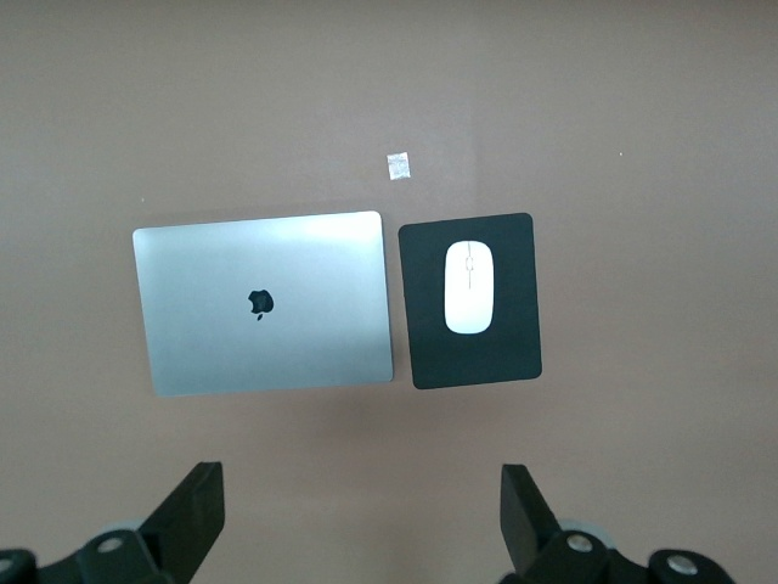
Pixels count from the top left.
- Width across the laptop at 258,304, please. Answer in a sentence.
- I'd put it at 20.8 cm.
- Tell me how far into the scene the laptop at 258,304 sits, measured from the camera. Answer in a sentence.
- Its depth is about 57.7 cm.
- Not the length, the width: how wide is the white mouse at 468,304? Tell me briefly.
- Around 5.8 cm across.
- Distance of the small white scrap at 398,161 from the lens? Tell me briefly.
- Roughly 56.2 cm from the viewpoint.
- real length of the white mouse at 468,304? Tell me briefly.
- Looks like 11.4 cm.
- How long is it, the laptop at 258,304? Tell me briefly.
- Probably 30.2 cm.
